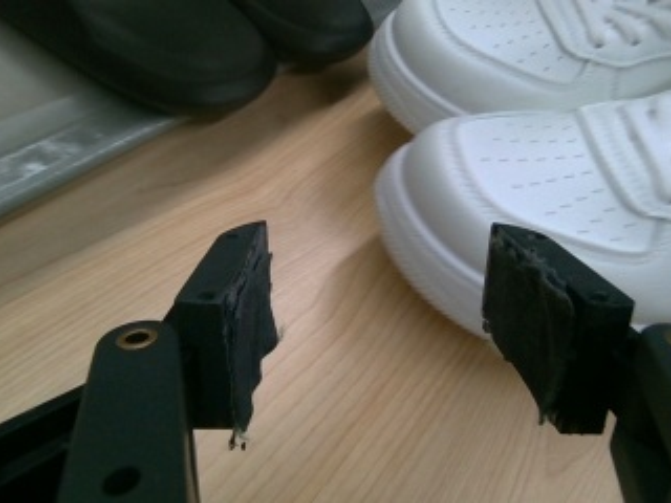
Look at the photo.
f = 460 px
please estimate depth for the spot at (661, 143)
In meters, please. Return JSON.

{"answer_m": 0.176}

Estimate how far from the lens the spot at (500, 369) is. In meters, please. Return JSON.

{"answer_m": 0.221}

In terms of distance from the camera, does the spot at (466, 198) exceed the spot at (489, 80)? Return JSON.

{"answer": false}

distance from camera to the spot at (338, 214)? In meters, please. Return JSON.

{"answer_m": 0.246}

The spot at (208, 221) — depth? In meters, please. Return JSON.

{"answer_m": 0.221}

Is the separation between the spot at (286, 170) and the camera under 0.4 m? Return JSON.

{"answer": true}

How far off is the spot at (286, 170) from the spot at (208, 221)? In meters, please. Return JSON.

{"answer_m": 0.055}

